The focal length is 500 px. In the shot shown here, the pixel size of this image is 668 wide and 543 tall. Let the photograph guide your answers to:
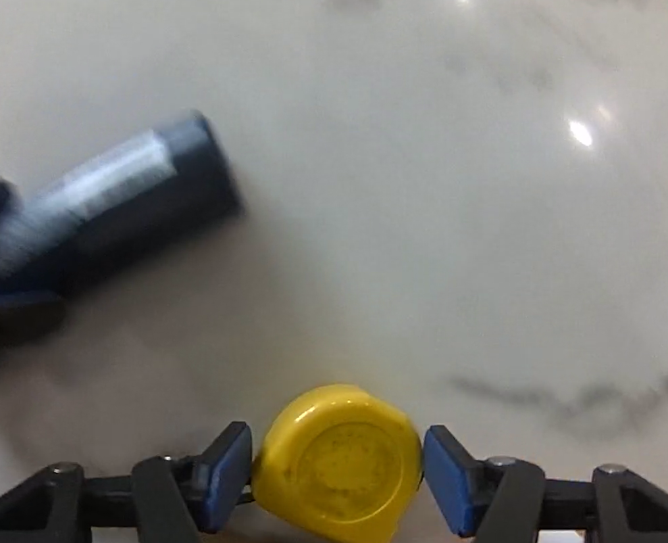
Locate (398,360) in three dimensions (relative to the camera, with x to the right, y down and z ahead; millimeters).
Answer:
(20, 27, 154)

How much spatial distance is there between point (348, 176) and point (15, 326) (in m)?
0.11

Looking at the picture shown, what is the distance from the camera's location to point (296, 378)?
158 mm

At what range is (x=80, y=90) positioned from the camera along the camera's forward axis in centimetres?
16.7

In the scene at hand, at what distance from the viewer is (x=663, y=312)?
144 millimetres

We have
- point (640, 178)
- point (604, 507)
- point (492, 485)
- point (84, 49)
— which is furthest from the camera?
point (84, 49)

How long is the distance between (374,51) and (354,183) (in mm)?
46

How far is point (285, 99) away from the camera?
0.16 metres

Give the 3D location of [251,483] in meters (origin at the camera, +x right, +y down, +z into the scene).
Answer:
(-0.023, 0.057, 0.127)

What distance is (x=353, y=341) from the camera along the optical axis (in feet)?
0.51

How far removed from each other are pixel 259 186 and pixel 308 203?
0.02m

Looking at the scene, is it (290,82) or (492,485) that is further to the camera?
(290,82)

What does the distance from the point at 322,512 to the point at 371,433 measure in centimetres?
2.5

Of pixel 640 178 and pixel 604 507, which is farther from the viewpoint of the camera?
pixel 640 178

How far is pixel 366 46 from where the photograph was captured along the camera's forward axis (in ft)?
0.51

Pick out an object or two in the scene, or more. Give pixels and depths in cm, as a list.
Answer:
- yellow tape measure (340, 473): 13.0 cm

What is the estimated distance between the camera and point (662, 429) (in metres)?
0.14

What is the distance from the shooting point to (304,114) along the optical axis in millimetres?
158
